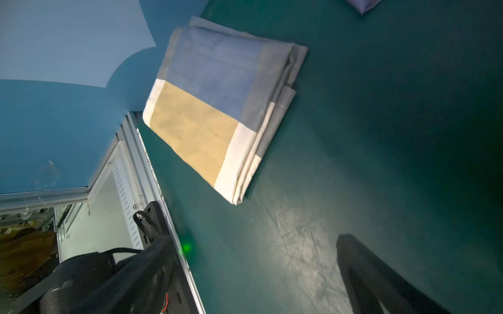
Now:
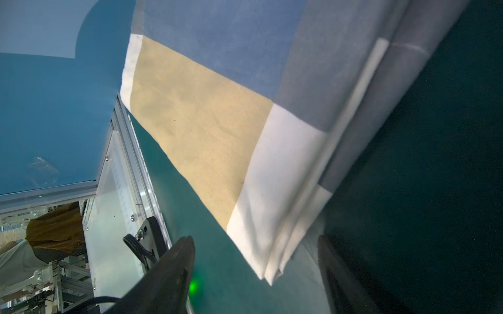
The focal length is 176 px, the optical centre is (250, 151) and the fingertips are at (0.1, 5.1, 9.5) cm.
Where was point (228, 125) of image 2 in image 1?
[217, 132]
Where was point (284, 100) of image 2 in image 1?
[242, 121]
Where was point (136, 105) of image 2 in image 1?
[155, 121]
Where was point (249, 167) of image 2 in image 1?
[227, 151]
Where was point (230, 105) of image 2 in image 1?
[219, 122]
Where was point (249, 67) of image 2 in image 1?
[228, 105]
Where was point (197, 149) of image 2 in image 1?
[198, 145]
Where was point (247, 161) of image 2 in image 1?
[226, 148]
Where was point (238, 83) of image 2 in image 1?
[223, 112]
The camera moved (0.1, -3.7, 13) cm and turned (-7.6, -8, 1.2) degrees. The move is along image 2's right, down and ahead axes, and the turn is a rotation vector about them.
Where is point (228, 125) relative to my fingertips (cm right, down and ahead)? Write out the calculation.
Same point in image 1: (217, 132)
Lens distortion: small, but non-square pixels can throw off triangulation
Depth by eye ≈ 12.1 cm
Right of the camera = (x − centre x) × depth ÷ focal length = (228 − 250) × 12.1 ÷ 176 = -1.5 cm
Down from the camera = (y − centre y) × depth ÷ focal length = (125 − 151) × 12.1 ÷ 176 = -1.8 cm
Offset = (right, down, depth) − fingertips = (-1.5, -1.8, 12.1) − (0.1, 5.1, 9.5) = (-1.6, -6.9, 2.6) cm
Would the fingertips close on that exact spot? no
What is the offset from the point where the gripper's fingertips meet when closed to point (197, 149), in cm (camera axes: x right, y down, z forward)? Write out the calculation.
Same point in image 1: (198, 145)
Lens distortion: small
Corrected for the turn = (198, 145) rotated by (7.6, 8, -1.2) degrees = (223, 123)
Shift in x = 223 − 197 = 26 px
Pixels from centre = 223 − 250 = -27 px
Depth = (focal length × move right − pixels from centre × move ahead) ÷ shift = (176 × 0.1 − (-27) × 13) ÷ 26 = (17.6 − (-351)) ÷ 26 = 368.6 ÷ 26 = 14.2 cm
Right of the camera = (x − centre x) × depth ÷ focal length = (197 − 250) × 14.2 ÷ 176 = -4.3 cm
Down from the camera = (y − centre y) × depth ÷ focal length = (149 − 151) × 14.2 ÷ 176 = -0.2 cm
Offset = (right, down, depth) − fingertips = (-4.3, -0.2, 14.2) − (0.1, 5.1, 9.5) = (-4.4, -5.3, 4.7) cm
Would the fingertips close on that exact spot? no
